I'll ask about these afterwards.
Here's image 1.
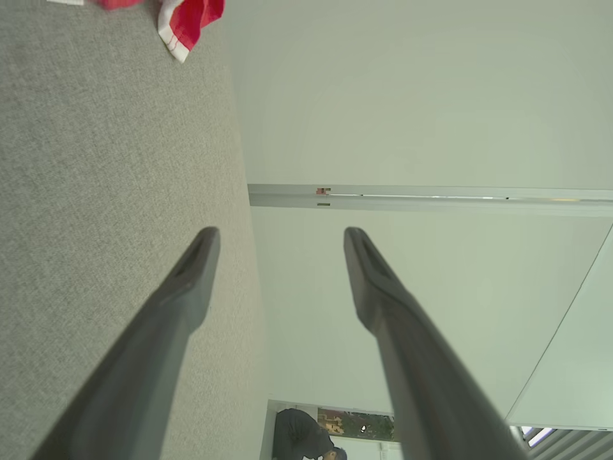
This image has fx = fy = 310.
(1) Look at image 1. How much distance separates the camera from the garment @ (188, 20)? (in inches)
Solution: 8.3
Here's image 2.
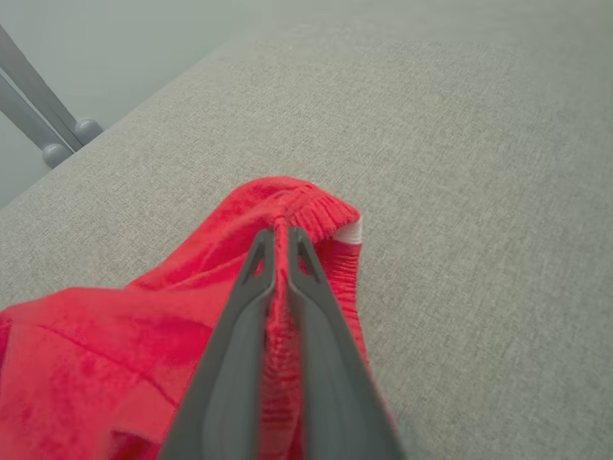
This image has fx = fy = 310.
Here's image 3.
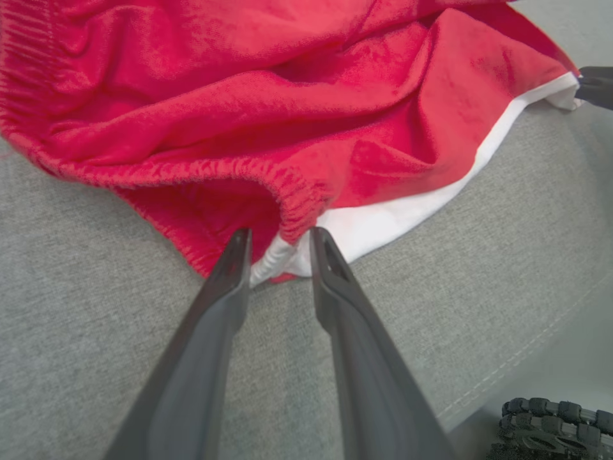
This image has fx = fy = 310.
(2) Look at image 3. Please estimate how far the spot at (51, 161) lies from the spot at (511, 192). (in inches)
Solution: 8.5
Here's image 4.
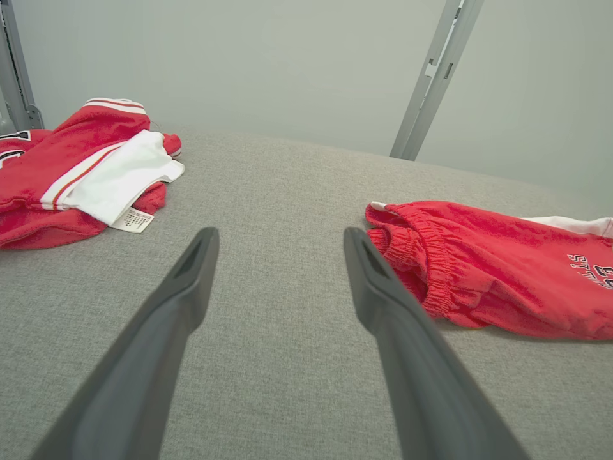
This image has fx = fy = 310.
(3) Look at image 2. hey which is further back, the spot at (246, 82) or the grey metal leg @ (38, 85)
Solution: grey metal leg @ (38, 85)
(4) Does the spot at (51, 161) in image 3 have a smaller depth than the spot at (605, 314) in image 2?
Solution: Yes
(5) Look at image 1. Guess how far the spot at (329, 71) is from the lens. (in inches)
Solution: 26.1
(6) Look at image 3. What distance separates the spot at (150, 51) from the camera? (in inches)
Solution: 3.8
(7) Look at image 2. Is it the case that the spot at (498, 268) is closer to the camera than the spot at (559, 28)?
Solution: Yes
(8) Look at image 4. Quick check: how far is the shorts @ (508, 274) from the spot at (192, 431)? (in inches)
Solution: 9.9
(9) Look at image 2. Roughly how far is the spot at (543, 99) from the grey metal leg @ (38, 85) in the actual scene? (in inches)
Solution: 24.1
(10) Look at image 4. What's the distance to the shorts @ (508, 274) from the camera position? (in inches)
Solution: 10.2
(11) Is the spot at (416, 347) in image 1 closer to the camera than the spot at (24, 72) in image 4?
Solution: Yes
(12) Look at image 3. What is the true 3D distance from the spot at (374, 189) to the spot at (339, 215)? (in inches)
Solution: 0.8
